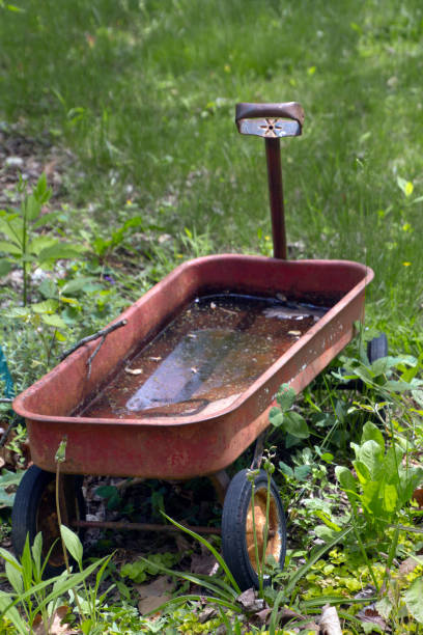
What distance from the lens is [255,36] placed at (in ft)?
21.5

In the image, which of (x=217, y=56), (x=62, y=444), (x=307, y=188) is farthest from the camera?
(x=217, y=56)

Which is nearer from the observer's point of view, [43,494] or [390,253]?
[43,494]

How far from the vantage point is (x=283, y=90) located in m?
5.84

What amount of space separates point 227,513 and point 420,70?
5.14 metres

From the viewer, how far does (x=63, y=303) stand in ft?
11.9

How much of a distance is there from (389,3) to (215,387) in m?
5.92

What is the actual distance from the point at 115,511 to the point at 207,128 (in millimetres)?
3434

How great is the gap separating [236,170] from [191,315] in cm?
190

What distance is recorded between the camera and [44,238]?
332cm

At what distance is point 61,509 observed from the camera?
228cm

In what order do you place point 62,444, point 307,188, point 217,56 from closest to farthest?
point 62,444, point 307,188, point 217,56

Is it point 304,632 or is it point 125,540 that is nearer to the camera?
point 304,632

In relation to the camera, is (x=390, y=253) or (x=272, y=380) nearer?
(x=272, y=380)

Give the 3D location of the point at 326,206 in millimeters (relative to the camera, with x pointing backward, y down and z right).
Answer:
(-4297, -640, 664)

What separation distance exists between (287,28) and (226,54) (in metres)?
0.82

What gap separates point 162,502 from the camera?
248 centimetres

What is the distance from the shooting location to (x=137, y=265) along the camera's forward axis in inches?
166

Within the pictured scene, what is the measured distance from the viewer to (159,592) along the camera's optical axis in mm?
2230

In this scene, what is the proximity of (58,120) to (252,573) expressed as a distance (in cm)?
431

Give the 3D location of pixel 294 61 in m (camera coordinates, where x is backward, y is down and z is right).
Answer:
(-6.41, -2.21, 0.72)

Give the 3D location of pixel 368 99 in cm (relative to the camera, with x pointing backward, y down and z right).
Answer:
(-574, -169, 122)

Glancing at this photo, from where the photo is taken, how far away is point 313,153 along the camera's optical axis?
191 inches
